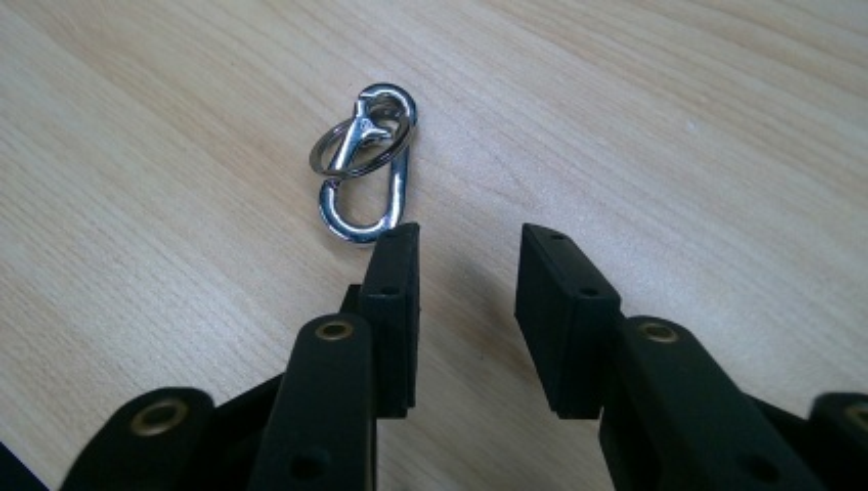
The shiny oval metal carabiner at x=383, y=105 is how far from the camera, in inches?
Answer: 5.0
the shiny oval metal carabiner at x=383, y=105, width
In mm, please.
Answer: 28
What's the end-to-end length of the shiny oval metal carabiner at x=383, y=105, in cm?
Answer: 4.4
